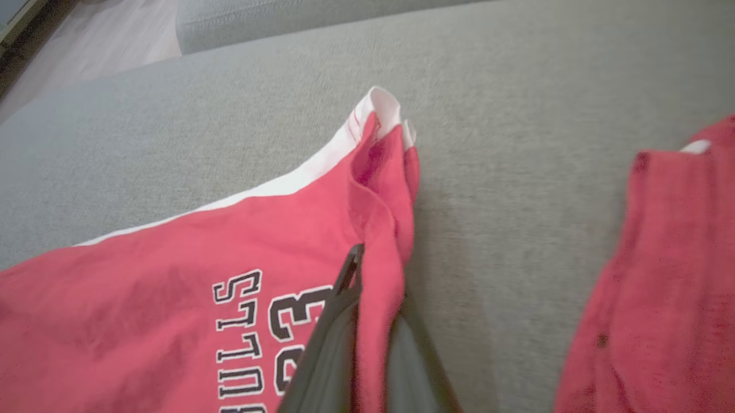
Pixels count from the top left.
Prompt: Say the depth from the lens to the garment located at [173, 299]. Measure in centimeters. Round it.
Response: It's 15 cm away.

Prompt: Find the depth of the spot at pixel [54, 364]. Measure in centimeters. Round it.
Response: Estimated at 15 cm.

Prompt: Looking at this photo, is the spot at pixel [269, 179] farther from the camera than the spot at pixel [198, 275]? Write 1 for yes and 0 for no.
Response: 1

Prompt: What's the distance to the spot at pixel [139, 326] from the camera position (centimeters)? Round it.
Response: 15 cm from the camera.

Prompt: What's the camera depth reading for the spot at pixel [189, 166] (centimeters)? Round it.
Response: That's 20 cm.

